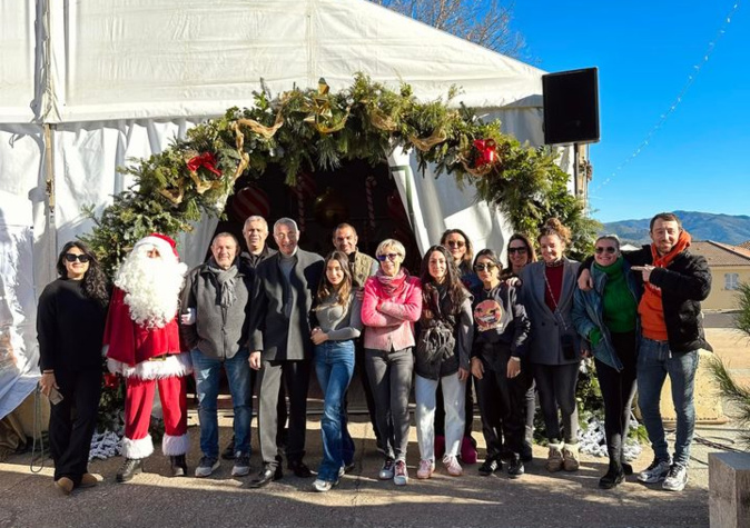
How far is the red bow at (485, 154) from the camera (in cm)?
507.8
